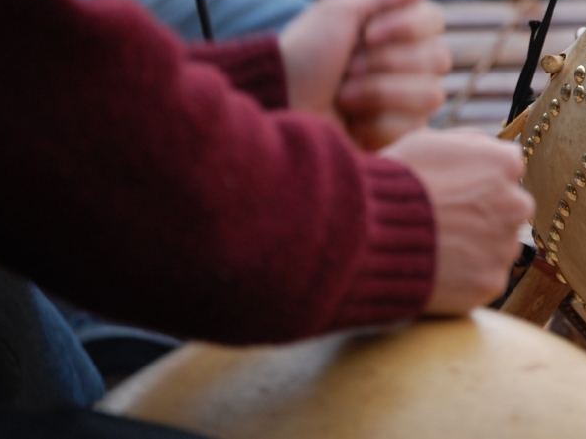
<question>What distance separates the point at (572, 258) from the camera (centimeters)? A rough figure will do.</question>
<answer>108 cm</answer>
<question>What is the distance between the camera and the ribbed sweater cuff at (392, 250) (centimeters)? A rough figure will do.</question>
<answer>90 cm</answer>
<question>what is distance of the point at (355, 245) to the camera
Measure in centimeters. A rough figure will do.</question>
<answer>88 cm</answer>
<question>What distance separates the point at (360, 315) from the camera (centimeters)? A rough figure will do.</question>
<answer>90 cm</answer>
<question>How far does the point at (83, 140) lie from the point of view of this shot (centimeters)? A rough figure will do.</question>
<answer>83 cm</answer>
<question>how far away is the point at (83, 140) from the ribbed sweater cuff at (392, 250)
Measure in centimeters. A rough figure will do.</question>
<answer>20 cm</answer>
